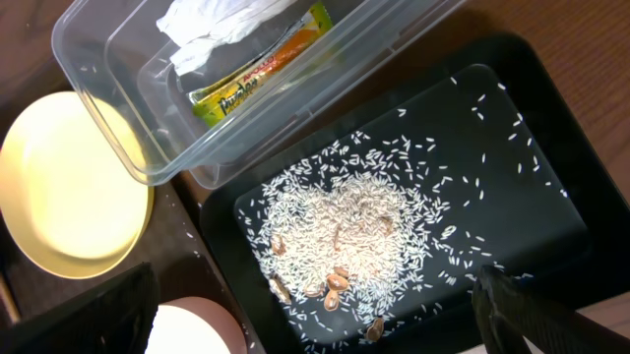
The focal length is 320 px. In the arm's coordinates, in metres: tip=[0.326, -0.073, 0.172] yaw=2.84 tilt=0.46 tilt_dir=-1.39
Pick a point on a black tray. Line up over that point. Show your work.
Black tray: pixel (581, 278)
Going straight down, the gripper lands at: (360, 213)
Error right in the picture ~ 0.159 m
Error up in the picture ~ -0.041 m
Picture right, in the arm's axes = (cos(yaw), sin(yaw)) = (cos(2.84), sin(2.84)) = (-0.955, 0.297)
Picture up, in the arm's axes = (-sin(yaw), cos(yaw)) = (-0.297, -0.955)
Move = error right * picture right + error up * picture up = 0.159 * (-0.955, 0.297) + (-0.041) * (-0.297, -0.955) = (-0.140, 0.086) m
New position = tip + move = (0.326, -0.073) + (-0.140, 0.086) = (0.186, 0.013) m
Length of the move = sqrt((-0.140)**2 + 0.086**2) = 0.164 m
Lined up before moving (within 0.02 m)? 0.164 >= 0.02, so no
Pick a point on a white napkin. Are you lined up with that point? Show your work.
White napkin: pixel (204, 24)
Going straight down, the gripper lands at: (360, 213)
Error right in the picture ~ -0.127 m
Error up in the picture ~ 0.154 m
Picture right, in the arm's axes = (cos(yaw), sin(yaw)) = (cos(2.84), sin(2.84)) = (-0.955, 0.297)
Picture up, in the arm's axes = (-sin(yaw), cos(yaw)) = (-0.297, -0.955)
Move = error right * picture right + error up * picture up = -0.127 * (-0.955, 0.297) + 0.154 * (-0.297, -0.955) = (0.076, -0.185) m
New position = tip + move = (0.326, -0.073) + (0.076, -0.185) = (0.402, -0.258) m
Length of the move = sqrt(0.076**2 + (-0.185)**2) = 0.200 m
Lined up (within 0.02 m)? 0.200 >= 0.02, so no
